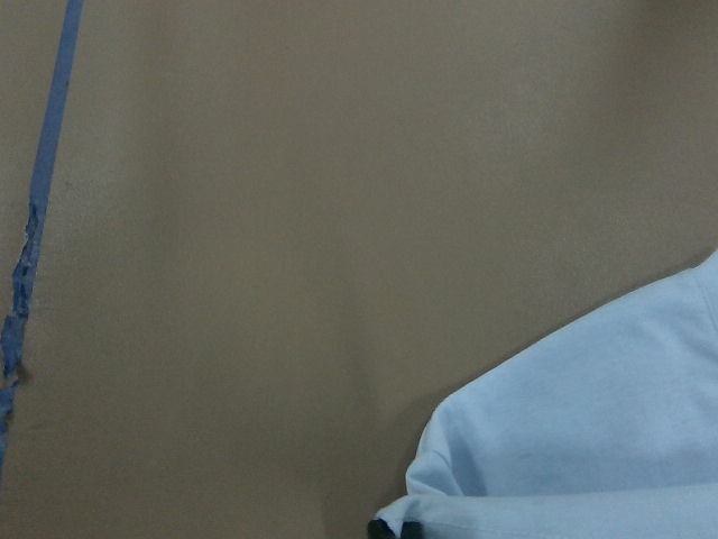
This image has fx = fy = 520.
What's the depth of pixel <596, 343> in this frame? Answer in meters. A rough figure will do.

About 0.22 m

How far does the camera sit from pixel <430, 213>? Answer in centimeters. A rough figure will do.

About 24 cm

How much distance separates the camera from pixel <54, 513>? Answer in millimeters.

About 200 mm

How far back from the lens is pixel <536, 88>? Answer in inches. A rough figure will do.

About 10 in

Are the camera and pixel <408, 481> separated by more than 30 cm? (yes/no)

No

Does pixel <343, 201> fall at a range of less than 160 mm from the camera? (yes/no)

No

